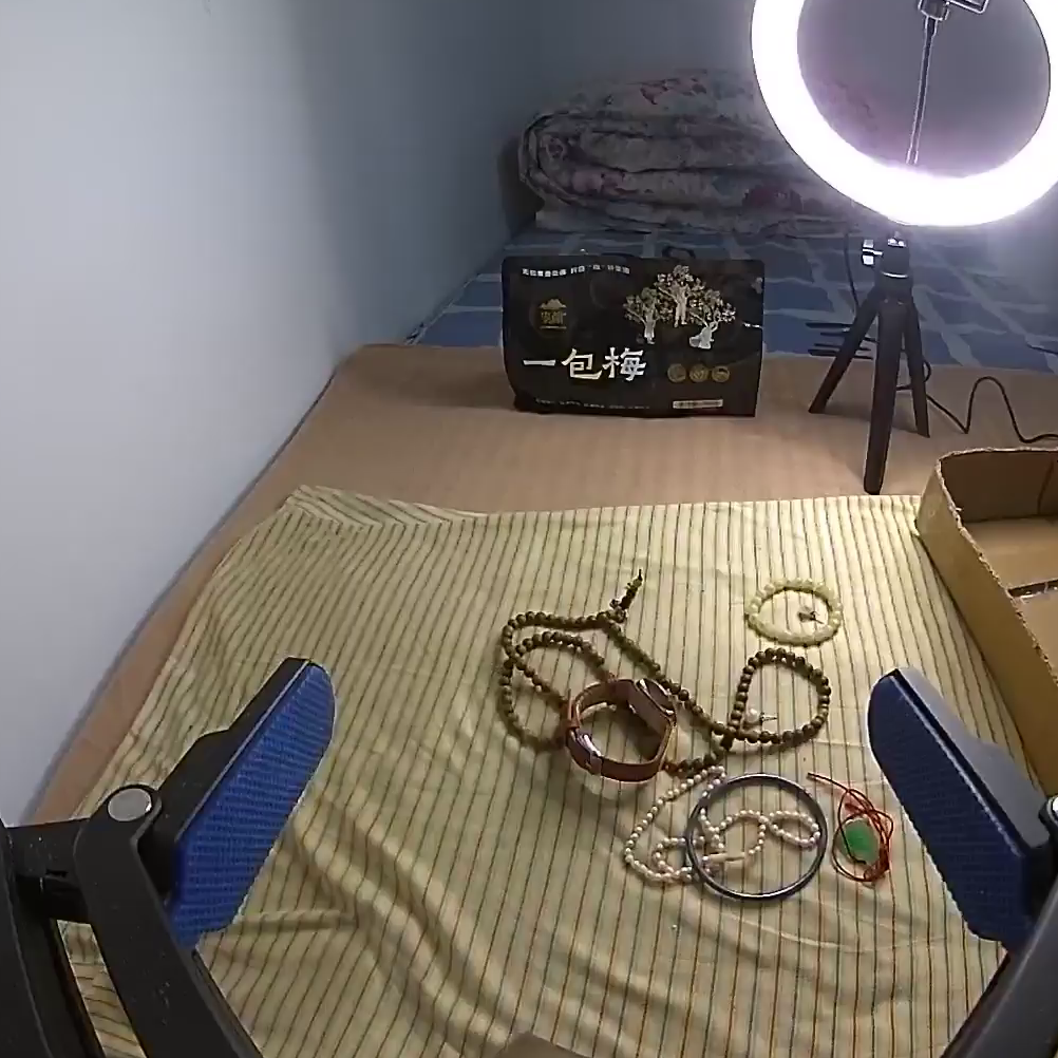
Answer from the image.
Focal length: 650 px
Q: A person stands in front of the camera, facing it. Which of their hands, left or right, is farther from the green pendant?
Options: right | left
A: right
Q: To blur out the green pendant for privacy, which half of the image should I blur, left or right?
Options: right | left
A: right
